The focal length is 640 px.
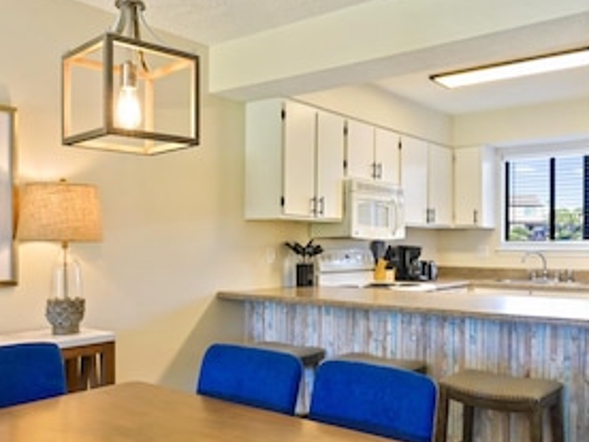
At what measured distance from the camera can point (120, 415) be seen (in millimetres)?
1894

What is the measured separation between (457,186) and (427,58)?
2.91 meters

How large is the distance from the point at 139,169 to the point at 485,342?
2.03 metres

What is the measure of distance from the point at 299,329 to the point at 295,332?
0.13 ft

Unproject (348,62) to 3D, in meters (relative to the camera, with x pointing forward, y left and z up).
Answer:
(3.25, -0.28, 0.80)

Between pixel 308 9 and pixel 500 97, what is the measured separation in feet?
7.86

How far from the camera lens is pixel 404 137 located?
16.9 feet

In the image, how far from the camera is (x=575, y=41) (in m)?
2.87

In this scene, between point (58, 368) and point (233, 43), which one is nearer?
point (58, 368)

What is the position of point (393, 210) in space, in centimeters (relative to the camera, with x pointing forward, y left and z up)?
(486, -77, 8)

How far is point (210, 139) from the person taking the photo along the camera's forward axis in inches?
154

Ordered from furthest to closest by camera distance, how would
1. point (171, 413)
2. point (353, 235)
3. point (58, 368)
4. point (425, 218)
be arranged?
point (425, 218)
point (353, 235)
point (58, 368)
point (171, 413)

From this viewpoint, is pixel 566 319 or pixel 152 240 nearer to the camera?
pixel 566 319

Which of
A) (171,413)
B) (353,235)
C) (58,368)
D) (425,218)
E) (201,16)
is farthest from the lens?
(425,218)

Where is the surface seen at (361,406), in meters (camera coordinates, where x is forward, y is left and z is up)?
(1.85, -0.20, -0.55)

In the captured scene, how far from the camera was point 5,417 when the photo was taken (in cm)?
189

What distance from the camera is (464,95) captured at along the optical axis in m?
5.02

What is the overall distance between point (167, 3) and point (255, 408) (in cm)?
216

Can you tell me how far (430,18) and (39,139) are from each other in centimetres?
192

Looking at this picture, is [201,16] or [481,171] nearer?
[201,16]

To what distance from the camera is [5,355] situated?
223 cm

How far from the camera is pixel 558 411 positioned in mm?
2627

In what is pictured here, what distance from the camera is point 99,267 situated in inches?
131
